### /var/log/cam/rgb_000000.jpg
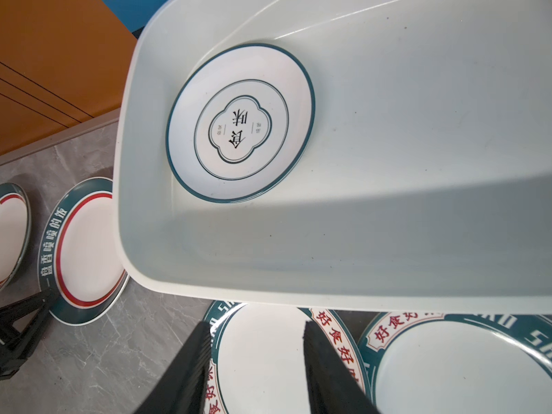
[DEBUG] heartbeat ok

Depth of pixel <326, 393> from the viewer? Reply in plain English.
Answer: 0.07 m, roughly.
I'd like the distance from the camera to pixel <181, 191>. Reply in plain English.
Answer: It's 0.31 m away.
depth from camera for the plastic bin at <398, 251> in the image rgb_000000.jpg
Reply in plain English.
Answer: Close to 0.24 m.
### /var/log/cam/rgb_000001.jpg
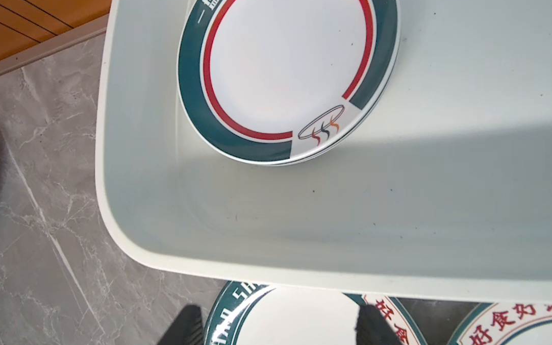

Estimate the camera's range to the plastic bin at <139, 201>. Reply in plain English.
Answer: I'd estimate 0.28 m.
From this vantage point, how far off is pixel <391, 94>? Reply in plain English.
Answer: Around 0.26 m.
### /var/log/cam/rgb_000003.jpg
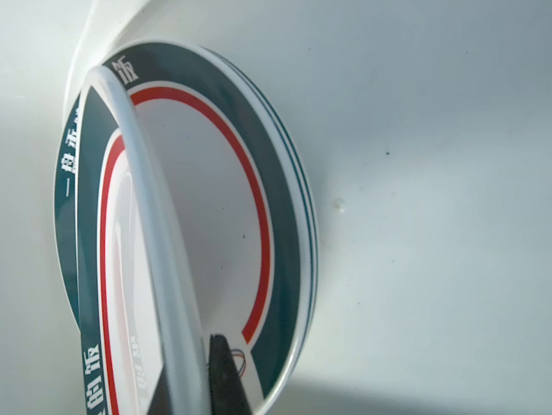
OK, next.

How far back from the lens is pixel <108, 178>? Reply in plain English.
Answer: Somewhere near 0.17 m.
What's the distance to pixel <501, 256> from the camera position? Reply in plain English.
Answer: Looks like 0.13 m.
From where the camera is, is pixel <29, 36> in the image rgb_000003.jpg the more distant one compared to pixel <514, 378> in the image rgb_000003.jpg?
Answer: yes
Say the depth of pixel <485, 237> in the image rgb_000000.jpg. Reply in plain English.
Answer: 0.22 m.
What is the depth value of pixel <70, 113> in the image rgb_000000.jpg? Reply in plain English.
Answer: About 0.42 m from the camera.
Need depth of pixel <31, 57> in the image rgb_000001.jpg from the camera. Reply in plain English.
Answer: I'd say 0.51 m.
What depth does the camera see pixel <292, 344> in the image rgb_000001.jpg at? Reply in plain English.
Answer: I'd say 0.28 m.
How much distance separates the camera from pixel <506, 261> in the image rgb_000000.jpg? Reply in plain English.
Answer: Somewhere near 0.22 m.
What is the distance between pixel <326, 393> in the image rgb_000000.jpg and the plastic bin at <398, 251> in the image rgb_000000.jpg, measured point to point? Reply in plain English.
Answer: About 0.20 m apart.
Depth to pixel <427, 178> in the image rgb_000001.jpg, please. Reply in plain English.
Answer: 0.25 m, roughly.
